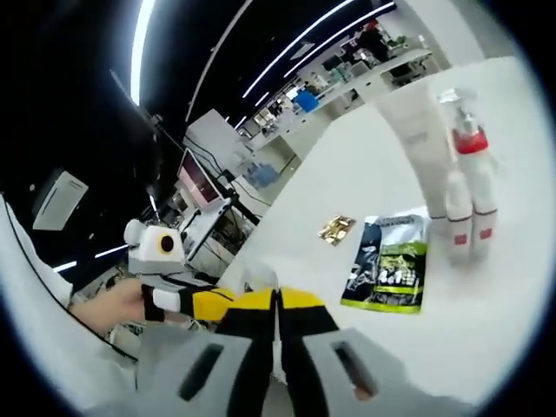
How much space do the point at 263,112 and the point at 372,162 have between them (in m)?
5.29

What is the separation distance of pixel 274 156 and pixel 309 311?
3894 mm

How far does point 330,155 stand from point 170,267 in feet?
2.04

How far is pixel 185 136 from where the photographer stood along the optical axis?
3.91 meters

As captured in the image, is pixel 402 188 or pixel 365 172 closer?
pixel 402 188

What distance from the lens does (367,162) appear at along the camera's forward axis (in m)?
0.42

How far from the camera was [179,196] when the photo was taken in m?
1.46

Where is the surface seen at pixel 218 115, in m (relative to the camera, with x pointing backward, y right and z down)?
(-4.125, -1.500, -2.390)

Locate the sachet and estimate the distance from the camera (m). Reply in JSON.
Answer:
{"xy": [387, 264], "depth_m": 0.204}

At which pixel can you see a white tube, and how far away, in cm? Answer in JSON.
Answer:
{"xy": [417, 129], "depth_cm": 11.5}

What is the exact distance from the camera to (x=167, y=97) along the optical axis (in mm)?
2528

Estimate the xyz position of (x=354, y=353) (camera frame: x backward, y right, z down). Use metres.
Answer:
(-0.043, 0.027, 0.049)

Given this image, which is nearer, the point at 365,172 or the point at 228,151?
the point at 365,172

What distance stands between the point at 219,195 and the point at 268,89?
5376mm

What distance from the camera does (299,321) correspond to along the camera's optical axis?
0.220ft

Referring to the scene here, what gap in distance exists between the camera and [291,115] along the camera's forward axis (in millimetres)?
2911

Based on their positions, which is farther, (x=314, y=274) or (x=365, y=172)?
(x=365, y=172)

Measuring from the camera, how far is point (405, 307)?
5.65 inches

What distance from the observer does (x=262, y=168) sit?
3.60 m
